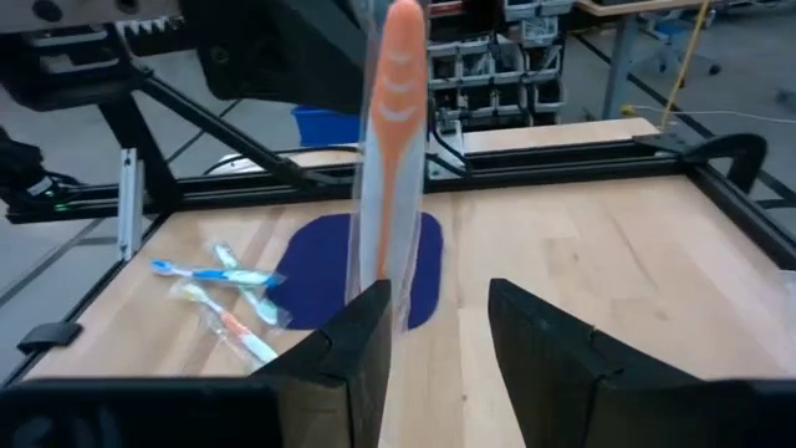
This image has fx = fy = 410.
The remaining forward travel before the fingers are even with the toothbrush near 189,290 is 30.6 cm.
The arm's lateral step to align the jaws with the toothbrush near 189,290 is 25.0 cm left.
